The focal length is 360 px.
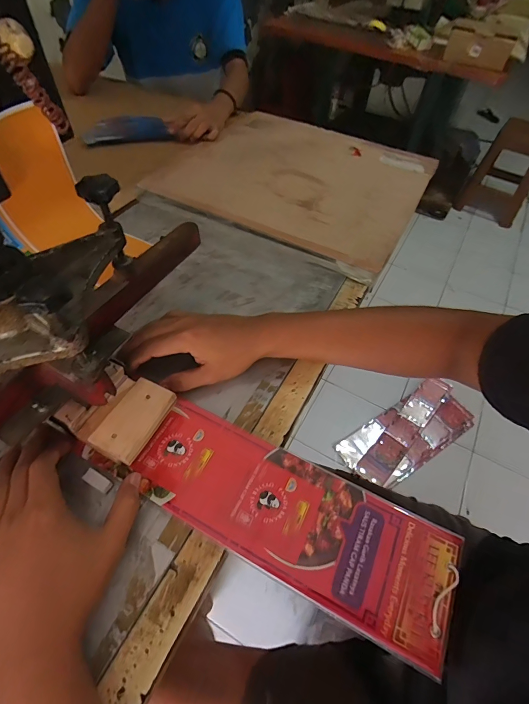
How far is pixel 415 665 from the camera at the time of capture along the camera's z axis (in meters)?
0.274

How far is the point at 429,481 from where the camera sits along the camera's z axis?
1.317 metres

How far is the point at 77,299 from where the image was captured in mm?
304

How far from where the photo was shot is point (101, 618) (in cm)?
28.4

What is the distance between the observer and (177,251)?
17.84 inches

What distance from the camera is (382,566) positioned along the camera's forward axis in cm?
31.3

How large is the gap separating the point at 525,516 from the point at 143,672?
4.676 feet

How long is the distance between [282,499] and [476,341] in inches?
11.64

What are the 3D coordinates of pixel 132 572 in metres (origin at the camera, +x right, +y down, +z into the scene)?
(-0.112, 0.188, 0.306)

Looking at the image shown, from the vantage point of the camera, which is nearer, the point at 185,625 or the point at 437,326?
the point at 185,625

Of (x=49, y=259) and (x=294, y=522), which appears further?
(x=294, y=522)

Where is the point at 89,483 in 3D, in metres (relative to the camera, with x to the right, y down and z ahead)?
(-0.167, 0.125, 0.342)

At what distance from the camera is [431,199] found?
2467 millimetres

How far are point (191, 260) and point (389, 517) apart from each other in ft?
1.460

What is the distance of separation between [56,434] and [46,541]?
0.112m

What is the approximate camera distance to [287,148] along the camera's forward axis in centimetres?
77.9

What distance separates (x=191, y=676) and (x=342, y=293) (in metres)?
0.575

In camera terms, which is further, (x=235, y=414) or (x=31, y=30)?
(x=31, y=30)

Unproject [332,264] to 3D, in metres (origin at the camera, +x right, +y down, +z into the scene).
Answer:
(0.107, -0.138, 0.566)

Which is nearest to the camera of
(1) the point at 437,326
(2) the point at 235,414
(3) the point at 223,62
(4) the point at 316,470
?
(4) the point at 316,470

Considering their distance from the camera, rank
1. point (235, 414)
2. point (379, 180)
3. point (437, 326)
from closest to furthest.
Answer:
point (235, 414)
point (437, 326)
point (379, 180)

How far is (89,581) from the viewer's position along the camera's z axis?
0.273 meters

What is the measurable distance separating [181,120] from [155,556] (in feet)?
2.742
